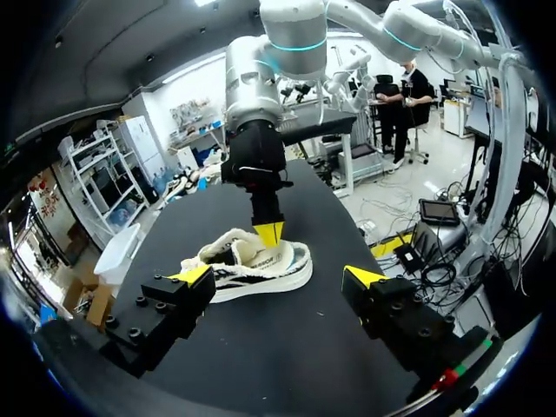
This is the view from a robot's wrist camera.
From where this photo was taken, how far away is the surface at x=290, y=328? 0.23 metres
What is the true 3D distance from the surface at x=163, y=132 to the surface at x=387, y=232? 5.08 metres
Can you tell me which is farther away, the surface at x=387, y=232 or the surface at x=424, y=254? the surface at x=387, y=232
What's the camera depth reading for the surface at x=363, y=178? 1.73 metres
